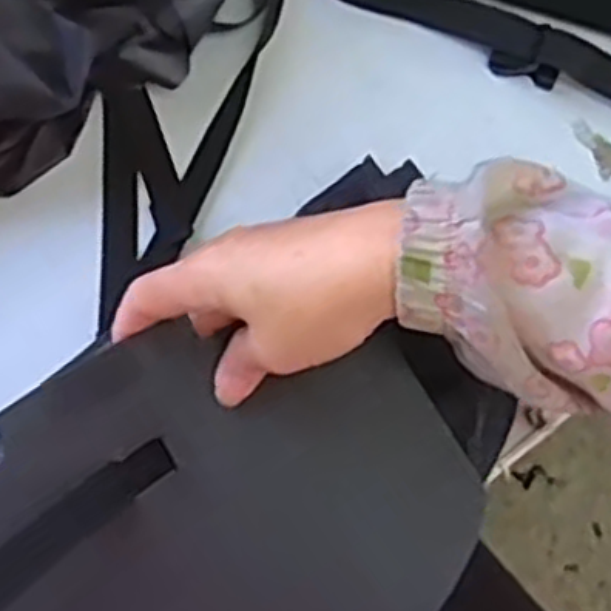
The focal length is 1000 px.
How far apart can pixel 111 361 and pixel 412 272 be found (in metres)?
0.150

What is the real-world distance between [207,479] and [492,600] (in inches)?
9.43

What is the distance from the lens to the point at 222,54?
0.610 m

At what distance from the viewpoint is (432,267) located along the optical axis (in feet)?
1.202

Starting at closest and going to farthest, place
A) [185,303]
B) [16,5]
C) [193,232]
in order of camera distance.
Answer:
[185,303], [16,5], [193,232]

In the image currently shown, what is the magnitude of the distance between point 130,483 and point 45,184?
8.57 inches

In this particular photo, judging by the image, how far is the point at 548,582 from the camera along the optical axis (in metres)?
1.215

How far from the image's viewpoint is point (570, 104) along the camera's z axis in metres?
0.597

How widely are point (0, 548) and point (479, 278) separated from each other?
230mm

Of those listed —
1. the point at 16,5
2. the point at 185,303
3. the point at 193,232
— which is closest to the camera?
the point at 185,303

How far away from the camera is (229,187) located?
587 millimetres

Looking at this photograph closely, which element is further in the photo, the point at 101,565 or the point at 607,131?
the point at 607,131

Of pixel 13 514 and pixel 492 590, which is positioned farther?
pixel 492 590

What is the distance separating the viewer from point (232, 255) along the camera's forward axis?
40.4 centimetres

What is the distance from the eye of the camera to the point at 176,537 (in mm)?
441

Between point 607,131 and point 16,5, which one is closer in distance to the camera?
point 16,5

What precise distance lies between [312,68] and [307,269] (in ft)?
0.836

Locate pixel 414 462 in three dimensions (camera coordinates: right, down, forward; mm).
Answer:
(50, 72, 456)

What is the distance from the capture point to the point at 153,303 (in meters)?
0.433

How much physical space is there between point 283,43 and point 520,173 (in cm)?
26.2

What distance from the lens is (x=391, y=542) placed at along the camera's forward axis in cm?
45.5

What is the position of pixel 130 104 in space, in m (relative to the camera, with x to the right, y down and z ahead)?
(-0.105, -0.120, 0.598)

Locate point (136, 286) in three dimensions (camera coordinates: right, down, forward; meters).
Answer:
(-0.075, -0.008, 0.441)
